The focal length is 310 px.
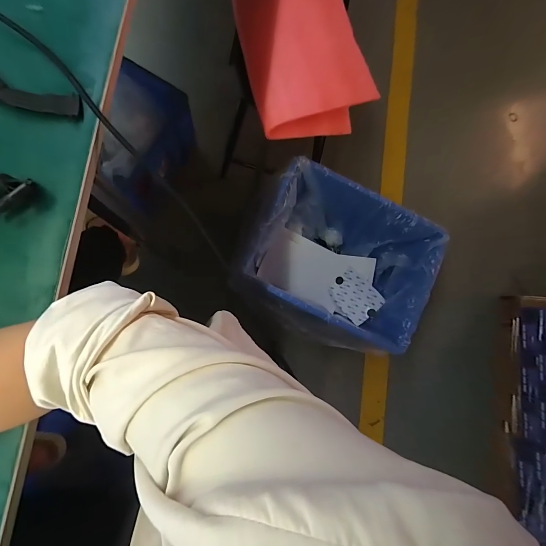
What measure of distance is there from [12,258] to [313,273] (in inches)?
40.09

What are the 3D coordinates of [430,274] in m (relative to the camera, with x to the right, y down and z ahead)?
(0.489, 0.006, 0.951)

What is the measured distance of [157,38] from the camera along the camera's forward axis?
1034 mm

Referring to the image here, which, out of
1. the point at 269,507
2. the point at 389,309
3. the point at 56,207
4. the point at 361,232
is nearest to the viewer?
the point at 269,507

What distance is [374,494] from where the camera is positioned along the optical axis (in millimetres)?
102

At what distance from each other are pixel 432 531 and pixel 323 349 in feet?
3.512

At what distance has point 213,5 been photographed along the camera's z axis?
3.363ft

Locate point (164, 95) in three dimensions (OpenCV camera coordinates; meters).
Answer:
(-0.330, -0.540, 0.935)

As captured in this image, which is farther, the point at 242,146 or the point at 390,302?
the point at 242,146

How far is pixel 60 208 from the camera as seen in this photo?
0.274m

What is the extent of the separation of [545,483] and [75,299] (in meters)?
1.469

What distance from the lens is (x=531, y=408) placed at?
1184 mm

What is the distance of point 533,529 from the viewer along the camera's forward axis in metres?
1.056

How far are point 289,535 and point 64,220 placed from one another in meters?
0.292

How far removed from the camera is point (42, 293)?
27.3cm

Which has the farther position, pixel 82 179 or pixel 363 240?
pixel 363 240

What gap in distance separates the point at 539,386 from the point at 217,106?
1683 mm

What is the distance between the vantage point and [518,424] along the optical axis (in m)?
1.334

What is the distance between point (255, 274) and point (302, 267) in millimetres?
234

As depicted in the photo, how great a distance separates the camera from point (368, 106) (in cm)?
125.0

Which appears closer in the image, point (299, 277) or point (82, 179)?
point (82, 179)

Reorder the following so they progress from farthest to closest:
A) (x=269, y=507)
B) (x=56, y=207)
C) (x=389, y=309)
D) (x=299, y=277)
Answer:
(x=299, y=277) > (x=389, y=309) > (x=56, y=207) > (x=269, y=507)

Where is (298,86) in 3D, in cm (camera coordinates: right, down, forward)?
(6.3, -45.4, 74.6)
